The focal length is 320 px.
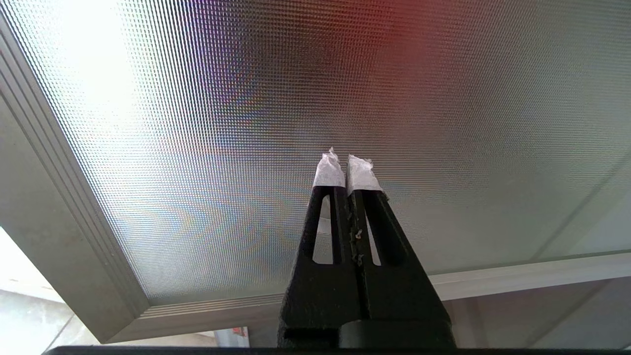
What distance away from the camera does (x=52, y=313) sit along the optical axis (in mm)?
1060
